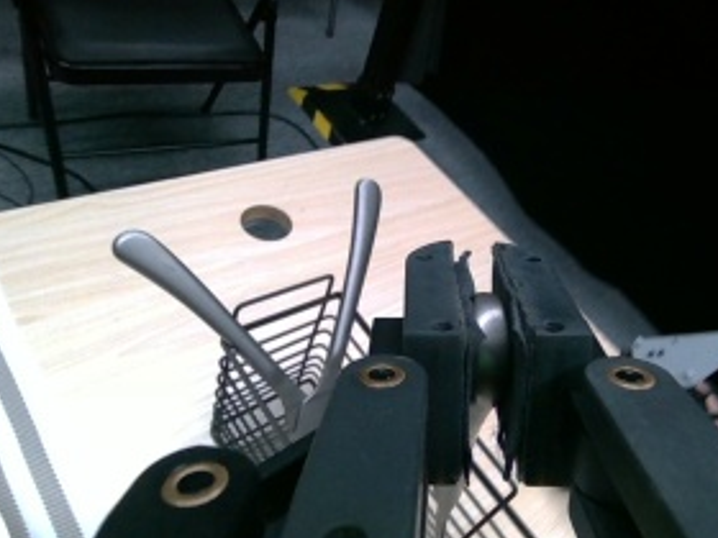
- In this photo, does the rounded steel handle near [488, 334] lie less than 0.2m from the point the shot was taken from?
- Yes
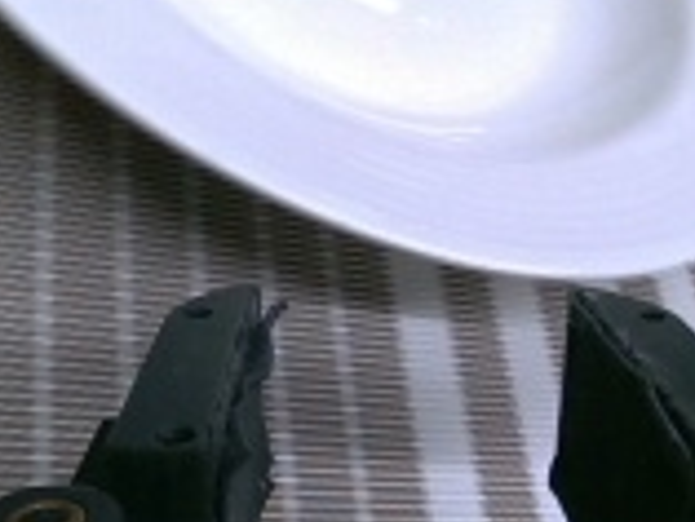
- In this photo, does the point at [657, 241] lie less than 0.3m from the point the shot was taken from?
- Yes
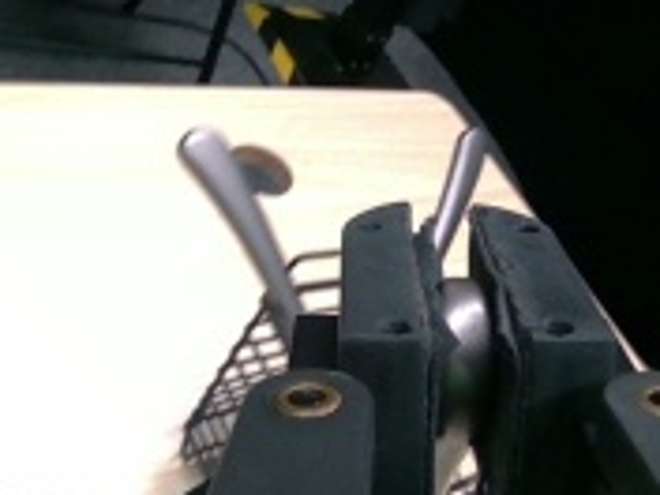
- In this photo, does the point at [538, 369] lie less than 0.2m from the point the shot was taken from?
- Yes
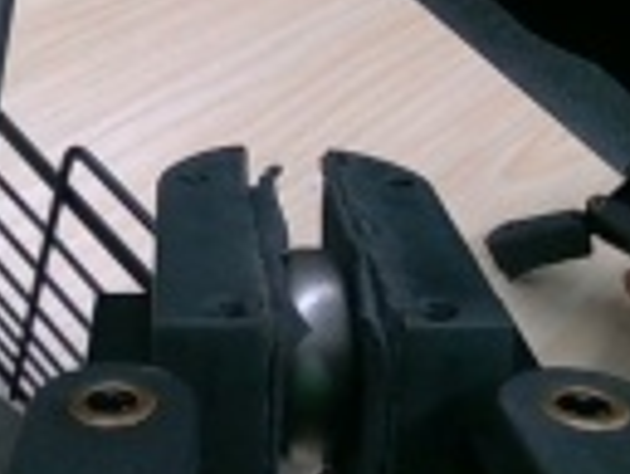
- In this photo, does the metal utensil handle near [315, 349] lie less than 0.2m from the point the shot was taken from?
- Yes
